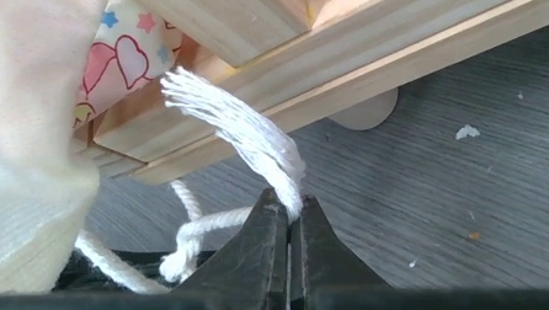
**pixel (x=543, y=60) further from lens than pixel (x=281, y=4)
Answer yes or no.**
Yes.

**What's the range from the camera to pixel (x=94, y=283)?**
Approx. 20.9cm.

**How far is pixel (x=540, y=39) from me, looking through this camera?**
Approx. 22.5cm.

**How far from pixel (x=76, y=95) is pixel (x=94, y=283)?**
Approx. 10.3cm.

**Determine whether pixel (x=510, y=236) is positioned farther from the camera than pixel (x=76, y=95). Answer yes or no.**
Yes.

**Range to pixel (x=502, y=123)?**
Approx. 22.4cm.

